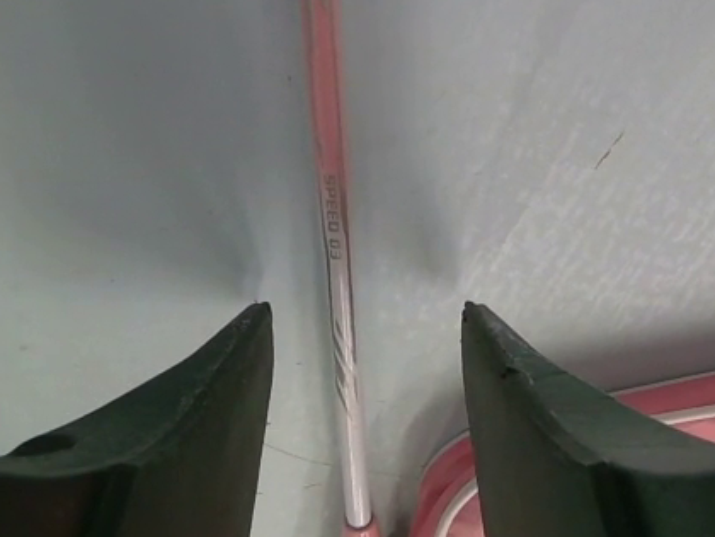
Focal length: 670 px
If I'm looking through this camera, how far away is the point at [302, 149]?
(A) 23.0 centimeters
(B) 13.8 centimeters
(B)
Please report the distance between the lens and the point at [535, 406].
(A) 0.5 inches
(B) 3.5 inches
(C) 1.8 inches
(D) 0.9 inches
(B)
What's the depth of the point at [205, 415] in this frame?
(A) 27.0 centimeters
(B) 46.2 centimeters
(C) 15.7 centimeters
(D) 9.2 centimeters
(D)
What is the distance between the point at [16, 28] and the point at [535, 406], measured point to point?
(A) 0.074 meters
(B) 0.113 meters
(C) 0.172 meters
(B)
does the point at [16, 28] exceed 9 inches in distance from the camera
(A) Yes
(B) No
(B)
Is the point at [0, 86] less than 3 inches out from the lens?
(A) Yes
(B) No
(B)
